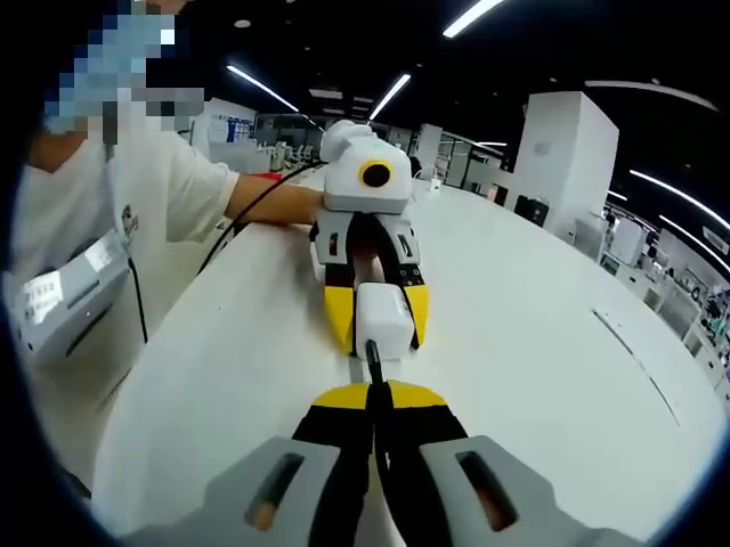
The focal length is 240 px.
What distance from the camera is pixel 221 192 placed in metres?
0.30

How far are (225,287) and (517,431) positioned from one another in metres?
0.27

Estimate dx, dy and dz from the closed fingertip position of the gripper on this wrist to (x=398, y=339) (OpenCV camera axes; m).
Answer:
(0.002, -0.015, 0.029)

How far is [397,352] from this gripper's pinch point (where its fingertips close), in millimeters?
33

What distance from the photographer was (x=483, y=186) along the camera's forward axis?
5066mm

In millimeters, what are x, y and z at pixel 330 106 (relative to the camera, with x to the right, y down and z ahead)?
(-1252, -4463, 5021)

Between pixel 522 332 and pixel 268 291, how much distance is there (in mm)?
261

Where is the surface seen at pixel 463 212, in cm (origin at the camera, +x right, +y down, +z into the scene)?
(29.6, -22.7, 77.9)

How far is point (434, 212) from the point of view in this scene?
0.66m

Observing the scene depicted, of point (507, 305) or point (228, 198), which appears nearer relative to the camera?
point (507, 305)

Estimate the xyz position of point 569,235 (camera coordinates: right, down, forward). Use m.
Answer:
(2.168, -0.485, 2.070)

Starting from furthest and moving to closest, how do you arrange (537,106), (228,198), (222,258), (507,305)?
1. (537,106)
2. (228,198)
3. (507,305)
4. (222,258)

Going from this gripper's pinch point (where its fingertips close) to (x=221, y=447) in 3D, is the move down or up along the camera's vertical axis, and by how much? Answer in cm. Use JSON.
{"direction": "down", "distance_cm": 3.1}

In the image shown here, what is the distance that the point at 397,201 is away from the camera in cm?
21.6

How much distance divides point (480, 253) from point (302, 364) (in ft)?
1.24

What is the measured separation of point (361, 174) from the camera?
0.637 feet

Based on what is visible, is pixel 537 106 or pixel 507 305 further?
pixel 537 106

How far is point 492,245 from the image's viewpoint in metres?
0.49

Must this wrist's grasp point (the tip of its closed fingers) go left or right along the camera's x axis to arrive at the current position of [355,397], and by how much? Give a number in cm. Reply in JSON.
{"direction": "left", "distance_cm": 2.1}

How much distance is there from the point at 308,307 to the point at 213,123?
614.3 cm

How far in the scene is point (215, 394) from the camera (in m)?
0.10

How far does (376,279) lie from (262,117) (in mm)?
6784

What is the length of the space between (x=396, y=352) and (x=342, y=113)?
6.77 metres

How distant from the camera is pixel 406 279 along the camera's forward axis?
0.20 meters

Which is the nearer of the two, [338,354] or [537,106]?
[338,354]

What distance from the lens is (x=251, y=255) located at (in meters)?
0.26

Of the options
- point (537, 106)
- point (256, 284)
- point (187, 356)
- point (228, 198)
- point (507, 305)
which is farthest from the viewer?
point (537, 106)
